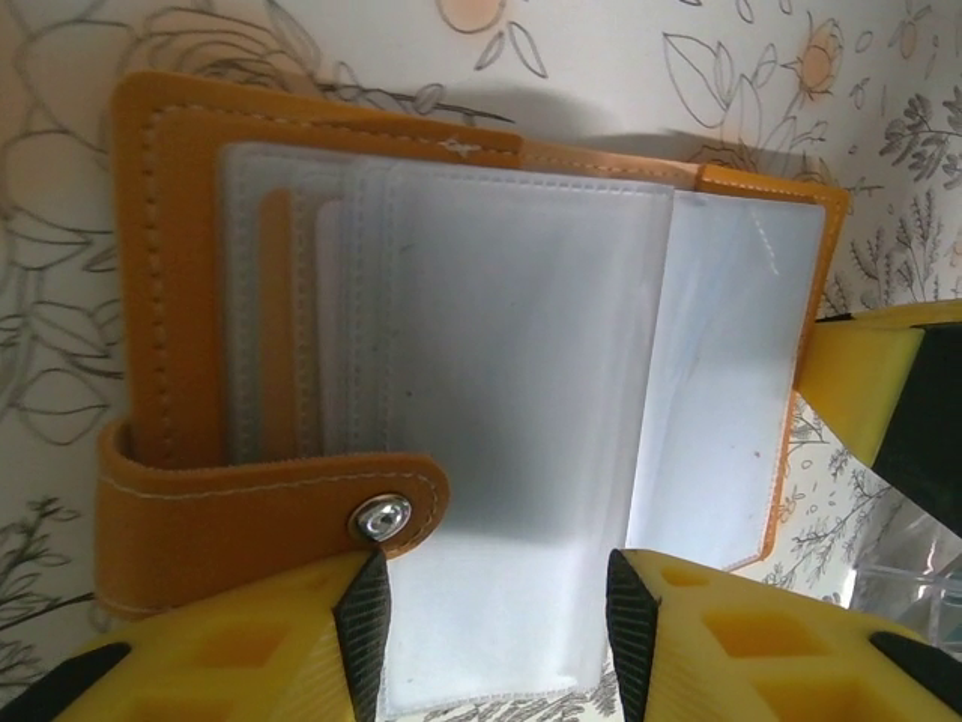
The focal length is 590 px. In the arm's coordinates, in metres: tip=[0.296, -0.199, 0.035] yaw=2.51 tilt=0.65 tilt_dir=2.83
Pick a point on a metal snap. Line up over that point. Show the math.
Metal snap: pixel (384, 519)
Where the gripper would land: (463, 548)
Error right in the picture ≈ -0.017 m
Error up in the picture ≈ 0.013 m
Picture right, in the arm's axes = (cos(yaw), sin(yaw)) = (cos(2.51), sin(2.51)) = (-0.807, 0.590)
Picture up, in the arm's axes = (-sin(yaw), cos(yaw)) = (-0.590, -0.807)
Move = error right × picture right + error up × picture up = -0.017 × (-0.807, 0.590) + 0.013 × (-0.590, -0.807) = (0.006, -0.021) m
New position = tip + move = (0.296, -0.199) + (0.006, -0.021) = (0.302, -0.220) m
Distance to move = √(0.006² + (-0.021)²) = 0.022 m
Lined up before moving (within 0.02 m)? 0.022 ≥ 0.02, so no
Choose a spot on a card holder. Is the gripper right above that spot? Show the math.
Card holder: pixel (181, 271)
Where the gripper would land: (463, 548)
Error right in the picture ≈ -0.037 m
Error up in the picture ≈ 0.051 m
Picture right, in the arm's axes = (cos(yaw), sin(yaw)) = (cos(2.51), sin(2.51)) = (-0.807, 0.590)
Picture up, in the arm's axes = (-sin(yaw), cos(yaw)) = (-0.590, -0.807)
Move = error right × picture right + error up × picture up = -0.037 × (-0.807, 0.590) + 0.051 × (-0.590, -0.807) = (0.000, -0.063) m
New position = tip + move = (0.296, -0.199) + (0.000, -0.063) = (0.296, -0.262) m
Distance to move = √(0.000² + (-0.063)²) = 0.063 m
Lined up (within 0.02 m)? 0.063 ≥ 0.02, so no
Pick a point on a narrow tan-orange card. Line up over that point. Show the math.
Narrow tan-orange card: pixel (275, 325)
Where the gripper would land: (463, 548)
Error right in the picture ≈ -0.028 m
Error up in the picture ≈ 0.043 m
Picture right, in the arm's axes = (cos(yaw), sin(yaw)) = (cos(2.51), sin(2.51)) = (-0.807, 0.590)
Picture up, in the arm's axes = (-sin(yaw), cos(yaw)) = (-0.590, -0.807)
Move = error right × picture right + error up × picture up = -0.028 × (-0.807, 0.590) + 0.043 × (-0.590, -0.807) = (-0.003, -0.051) m
New position = tip + move = (0.296, -0.199) + (-0.003, -0.051) = (0.293, -0.250) m
Distance to move = √((-0.003)² + (-0.051)²) = 0.051 m
Lined up before moving (within 0.02 m)? 0.051 ≥ 0.02, so no
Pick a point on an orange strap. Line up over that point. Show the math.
Orange strap: pixel (227, 528)
Where the gripper would land: (463, 548)
Error right in the picture ≈ -0.037 m
Error up in the picture ≈ 0.019 m
Picture right, in the arm's axes = (cos(yaw), sin(yaw)) = (cos(2.51), sin(2.51)) = (-0.807, 0.590)
Picture up, in the arm's axes = (-sin(yaw), cos(yaw)) = (-0.590, -0.807)
Move = error right × picture right + error up × picture up = -0.037 × (-0.807, 0.590) + 0.019 × (-0.590, -0.807) = (0.019, -0.037) m
New position = tip + move = (0.296, -0.199) + (0.019, -0.037) = (0.315, -0.236) m
Distance to move = √(0.019² + (-0.037)²) = 0.042 m
Lined up before moving (within 0.02 m)? 0.042 ≥ 0.02, so no
